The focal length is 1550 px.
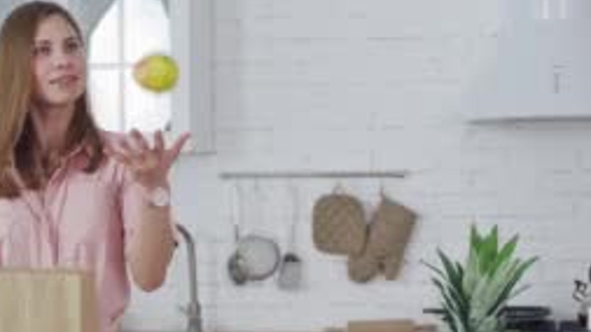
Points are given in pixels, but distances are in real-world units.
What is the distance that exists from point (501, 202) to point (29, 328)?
2.98 m

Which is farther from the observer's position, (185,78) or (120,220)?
(185,78)

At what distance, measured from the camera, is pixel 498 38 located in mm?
5358

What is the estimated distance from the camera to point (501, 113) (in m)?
5.01

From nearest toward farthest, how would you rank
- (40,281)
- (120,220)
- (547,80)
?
1. (40,281)
2. (120,220)
3. (547,80)

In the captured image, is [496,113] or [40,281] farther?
[496,113]

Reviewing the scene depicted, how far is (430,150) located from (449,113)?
14cm

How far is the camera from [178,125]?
511 centimetres

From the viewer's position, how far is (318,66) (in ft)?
17.9

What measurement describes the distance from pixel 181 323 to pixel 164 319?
6 cm

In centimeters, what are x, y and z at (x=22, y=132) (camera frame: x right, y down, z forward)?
(-54, -7, 309)

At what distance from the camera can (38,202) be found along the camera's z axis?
3116mm

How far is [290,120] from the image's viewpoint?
17.9ft

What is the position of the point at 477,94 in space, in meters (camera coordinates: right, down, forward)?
(0.60, -0.23, 5.13)

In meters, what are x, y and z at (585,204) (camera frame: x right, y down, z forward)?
(0.99, 0.13, 5.31)

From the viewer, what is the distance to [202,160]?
5.49m

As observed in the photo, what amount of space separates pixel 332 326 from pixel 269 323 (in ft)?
0.73

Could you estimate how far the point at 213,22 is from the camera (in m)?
5.48

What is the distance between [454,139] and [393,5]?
1.67 feet

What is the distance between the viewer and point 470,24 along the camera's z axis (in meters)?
5.38

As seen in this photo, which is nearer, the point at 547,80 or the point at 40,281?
the point at 40,281

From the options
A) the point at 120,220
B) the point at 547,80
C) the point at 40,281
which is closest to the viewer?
the point at 40,281

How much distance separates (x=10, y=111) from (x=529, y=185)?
2719 millimetres
